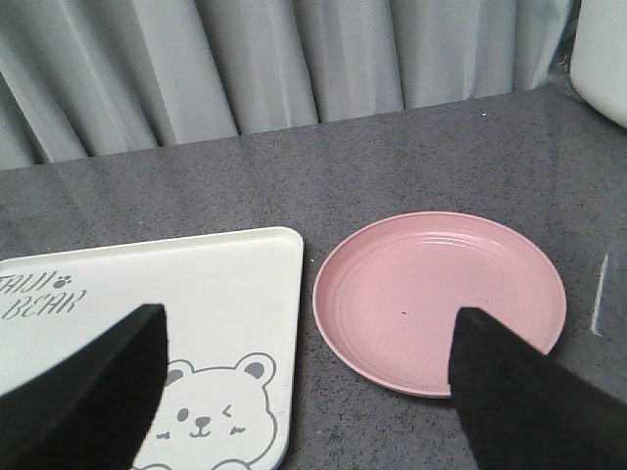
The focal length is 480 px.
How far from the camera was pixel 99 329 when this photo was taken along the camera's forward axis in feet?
1.54

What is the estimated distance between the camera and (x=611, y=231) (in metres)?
0.46

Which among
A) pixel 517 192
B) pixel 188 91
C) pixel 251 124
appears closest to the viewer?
pixel 517 192

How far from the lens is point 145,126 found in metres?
0.76

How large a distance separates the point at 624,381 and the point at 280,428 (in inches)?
9.66

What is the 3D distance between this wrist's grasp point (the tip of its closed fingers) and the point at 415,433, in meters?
0.26

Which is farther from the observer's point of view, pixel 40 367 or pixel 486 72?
pixel 486 72

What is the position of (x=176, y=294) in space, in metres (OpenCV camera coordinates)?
(-0.136, 0.074, 0.487)

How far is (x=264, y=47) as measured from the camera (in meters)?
0.69

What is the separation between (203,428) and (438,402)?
0.17 meters

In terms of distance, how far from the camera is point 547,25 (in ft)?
2.16

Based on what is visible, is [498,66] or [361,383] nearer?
[361,383]

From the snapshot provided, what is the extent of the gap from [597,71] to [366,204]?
0.31 m

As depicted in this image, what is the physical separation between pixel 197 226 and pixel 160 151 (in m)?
0.24

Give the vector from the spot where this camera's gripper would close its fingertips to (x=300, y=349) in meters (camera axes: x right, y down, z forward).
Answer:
(-0.010, 0.079, 0.290)

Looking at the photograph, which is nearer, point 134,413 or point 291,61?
point 134,413

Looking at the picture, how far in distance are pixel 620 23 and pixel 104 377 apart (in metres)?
0.61

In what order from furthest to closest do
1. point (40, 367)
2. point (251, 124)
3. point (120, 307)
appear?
1. point (251, 124)
2. point (120, 307)
3. point (40, 367)

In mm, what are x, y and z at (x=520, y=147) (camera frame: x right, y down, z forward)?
(255, -89, 595)

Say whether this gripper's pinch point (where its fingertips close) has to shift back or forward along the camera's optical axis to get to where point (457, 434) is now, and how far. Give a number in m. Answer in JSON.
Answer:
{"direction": "forward", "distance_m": 0.213}

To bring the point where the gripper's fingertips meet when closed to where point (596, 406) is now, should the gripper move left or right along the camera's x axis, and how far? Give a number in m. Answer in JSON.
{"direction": "right", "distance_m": 0.044}

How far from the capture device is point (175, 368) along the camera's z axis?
0.41 meters

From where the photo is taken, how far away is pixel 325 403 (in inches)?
14.45

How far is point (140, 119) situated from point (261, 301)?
1.407ft

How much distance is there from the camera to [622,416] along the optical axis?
0.07m

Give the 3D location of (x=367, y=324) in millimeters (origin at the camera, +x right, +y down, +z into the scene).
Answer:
(47, 89, 411)

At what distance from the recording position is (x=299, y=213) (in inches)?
22.25
